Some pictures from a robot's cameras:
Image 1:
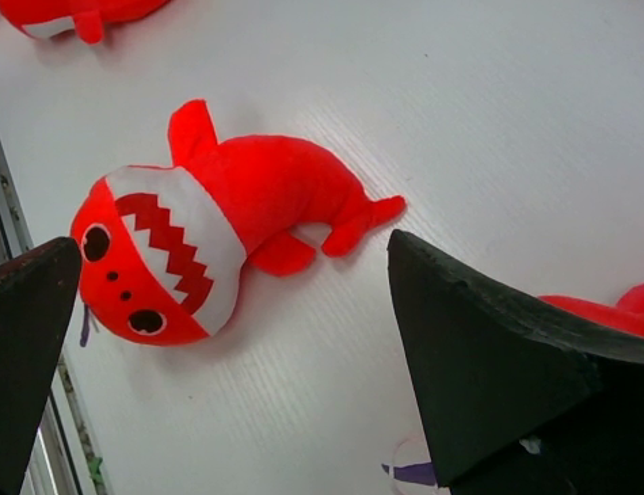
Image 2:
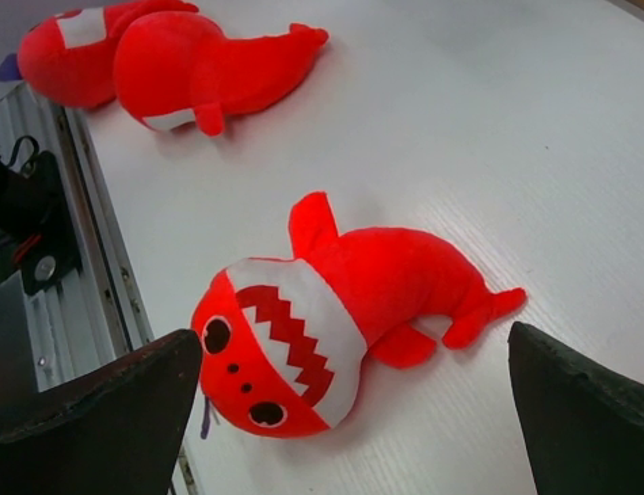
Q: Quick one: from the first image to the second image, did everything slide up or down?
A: Down
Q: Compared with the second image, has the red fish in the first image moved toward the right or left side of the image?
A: Left
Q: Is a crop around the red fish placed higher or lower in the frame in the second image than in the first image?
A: Lower
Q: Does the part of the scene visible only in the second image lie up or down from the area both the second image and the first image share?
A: Up
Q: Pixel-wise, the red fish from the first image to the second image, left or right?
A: Right
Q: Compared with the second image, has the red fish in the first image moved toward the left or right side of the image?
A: Left
